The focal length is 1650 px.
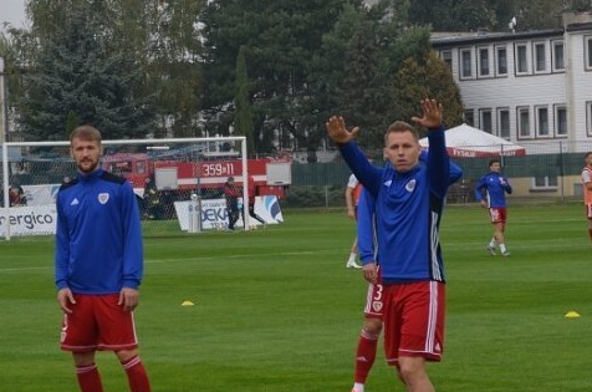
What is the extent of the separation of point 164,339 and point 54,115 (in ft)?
179

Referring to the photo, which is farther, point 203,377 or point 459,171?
point 203,377

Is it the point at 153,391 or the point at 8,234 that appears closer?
the point at 153,391

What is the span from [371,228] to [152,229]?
38.8 m

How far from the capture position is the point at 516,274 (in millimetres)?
28359

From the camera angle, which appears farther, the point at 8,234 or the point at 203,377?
the point at 8,234

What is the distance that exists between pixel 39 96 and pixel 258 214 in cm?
2384

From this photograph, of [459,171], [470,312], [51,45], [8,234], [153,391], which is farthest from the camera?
[51,45]

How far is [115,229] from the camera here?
11.2 m

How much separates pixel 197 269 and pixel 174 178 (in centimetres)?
1869

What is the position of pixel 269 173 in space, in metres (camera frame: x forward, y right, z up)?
(57.28, -0.93, 0.78)

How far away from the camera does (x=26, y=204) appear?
49673mm

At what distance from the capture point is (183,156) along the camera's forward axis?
5388 centimetres

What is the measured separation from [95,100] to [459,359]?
58.0 meters

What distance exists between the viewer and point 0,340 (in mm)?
19389

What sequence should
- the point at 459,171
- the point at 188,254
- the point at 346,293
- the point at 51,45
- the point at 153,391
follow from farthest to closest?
the point at 51,45 > the point at 188,254 > the point at 346,293 > the point at 153,391 > the point at 459,171

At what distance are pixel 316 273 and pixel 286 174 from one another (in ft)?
91.5

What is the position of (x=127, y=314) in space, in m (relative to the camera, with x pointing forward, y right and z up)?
(11.16, -1.14, -0.80)

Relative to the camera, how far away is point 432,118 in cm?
958

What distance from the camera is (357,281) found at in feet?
90.9

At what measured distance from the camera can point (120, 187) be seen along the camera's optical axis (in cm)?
1128

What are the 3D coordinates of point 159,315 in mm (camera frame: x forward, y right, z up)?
(22464, -1849, -1621)

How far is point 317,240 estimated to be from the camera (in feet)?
143
